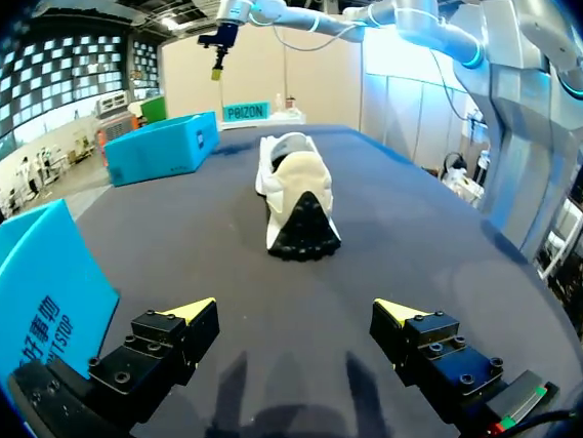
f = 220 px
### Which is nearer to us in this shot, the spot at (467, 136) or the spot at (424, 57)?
The spot at (424, 57)

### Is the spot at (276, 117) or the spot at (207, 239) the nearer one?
The spot at (207, 239)

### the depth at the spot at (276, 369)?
147 millimetres

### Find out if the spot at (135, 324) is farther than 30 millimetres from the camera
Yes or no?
Yes

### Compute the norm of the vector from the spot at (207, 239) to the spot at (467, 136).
3273 millimetres

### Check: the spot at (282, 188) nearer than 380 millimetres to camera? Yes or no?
Yes

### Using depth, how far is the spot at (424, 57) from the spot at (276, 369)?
2325 millimetres

